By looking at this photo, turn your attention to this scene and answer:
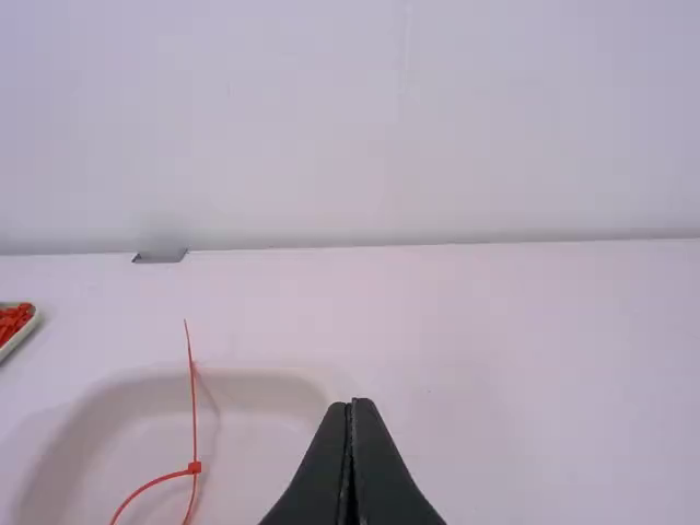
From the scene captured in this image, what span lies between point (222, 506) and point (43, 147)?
1.626 feet

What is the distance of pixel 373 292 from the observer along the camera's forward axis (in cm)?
48.9

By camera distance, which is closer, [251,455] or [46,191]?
[251,455]

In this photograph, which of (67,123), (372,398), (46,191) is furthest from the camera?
(46,191)

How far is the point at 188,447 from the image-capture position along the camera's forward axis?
31.2 cm

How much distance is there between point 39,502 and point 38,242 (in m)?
0.450

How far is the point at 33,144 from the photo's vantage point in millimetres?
525

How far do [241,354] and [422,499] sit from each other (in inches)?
14.43

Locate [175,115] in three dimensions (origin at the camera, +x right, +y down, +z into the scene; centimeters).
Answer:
(-21.1, -18.3, 51.2)

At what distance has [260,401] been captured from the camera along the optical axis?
13.26 inches

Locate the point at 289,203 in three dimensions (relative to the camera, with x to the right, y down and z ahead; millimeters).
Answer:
(-82, -84, 570)

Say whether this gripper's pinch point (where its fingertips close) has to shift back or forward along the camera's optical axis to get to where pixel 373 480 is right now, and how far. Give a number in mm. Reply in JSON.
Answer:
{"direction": "back", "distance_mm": 34}

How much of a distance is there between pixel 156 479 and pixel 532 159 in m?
0.533

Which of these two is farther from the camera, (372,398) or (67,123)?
(67,123)

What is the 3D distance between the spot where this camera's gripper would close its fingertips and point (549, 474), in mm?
261

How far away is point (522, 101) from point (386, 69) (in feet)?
0.560

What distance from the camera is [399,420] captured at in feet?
1.092

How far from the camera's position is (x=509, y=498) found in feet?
0.908

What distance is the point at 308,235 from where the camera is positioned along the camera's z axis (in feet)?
1.948

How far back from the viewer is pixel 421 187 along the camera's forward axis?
0.566 m

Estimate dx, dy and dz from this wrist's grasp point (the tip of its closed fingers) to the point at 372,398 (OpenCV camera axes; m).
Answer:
(0.017, 0.073, 0.258)

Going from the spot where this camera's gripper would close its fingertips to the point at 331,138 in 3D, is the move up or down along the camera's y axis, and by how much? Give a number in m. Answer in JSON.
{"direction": "up", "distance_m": 0.194}

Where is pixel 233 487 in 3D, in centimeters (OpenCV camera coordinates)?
(-7.9, 14.7, 28.5)

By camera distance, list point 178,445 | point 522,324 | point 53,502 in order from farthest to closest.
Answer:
1. point 522,324
2. point 178,445
3. point 53,502

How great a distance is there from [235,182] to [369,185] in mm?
173

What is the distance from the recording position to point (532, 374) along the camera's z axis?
37.3 cm

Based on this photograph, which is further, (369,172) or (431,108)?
(369,172)
